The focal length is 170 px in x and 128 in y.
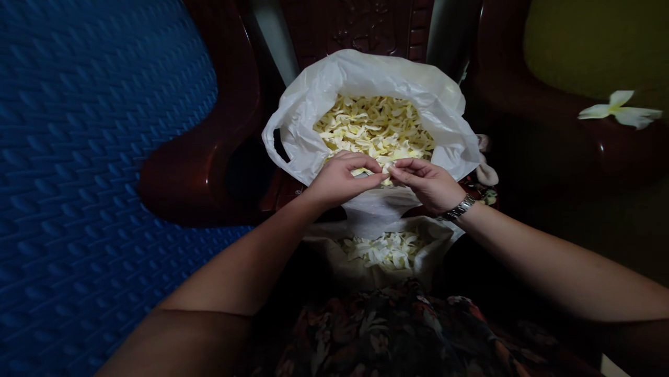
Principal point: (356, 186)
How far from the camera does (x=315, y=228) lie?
517 mm

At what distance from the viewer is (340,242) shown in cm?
56.0

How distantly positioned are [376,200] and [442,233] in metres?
0.23

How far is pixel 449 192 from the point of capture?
224 mm

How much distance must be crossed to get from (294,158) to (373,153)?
22.4 centimetres

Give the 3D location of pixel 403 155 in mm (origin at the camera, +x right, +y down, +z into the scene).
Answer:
(130, -114, 457)

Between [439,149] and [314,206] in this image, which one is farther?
[439,149]

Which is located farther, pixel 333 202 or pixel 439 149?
pixel 439 149

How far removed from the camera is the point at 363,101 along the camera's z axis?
0.50m

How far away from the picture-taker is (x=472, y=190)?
45.2cm

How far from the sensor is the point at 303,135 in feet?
1.17

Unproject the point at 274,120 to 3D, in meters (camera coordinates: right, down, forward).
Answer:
(-0.172, -0.187, 0.351)

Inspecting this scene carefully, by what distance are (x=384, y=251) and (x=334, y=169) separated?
1.273 ft

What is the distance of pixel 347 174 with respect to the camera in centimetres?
22.5

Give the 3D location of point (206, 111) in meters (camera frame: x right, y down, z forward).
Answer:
(-0.378, -0.252, 0.419)

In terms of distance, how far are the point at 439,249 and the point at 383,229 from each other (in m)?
0.17

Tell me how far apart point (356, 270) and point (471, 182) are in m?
0.45

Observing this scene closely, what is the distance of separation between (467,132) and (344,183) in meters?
0.32

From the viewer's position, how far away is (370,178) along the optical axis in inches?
8.96

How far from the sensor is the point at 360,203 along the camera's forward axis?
42.7 centimetres
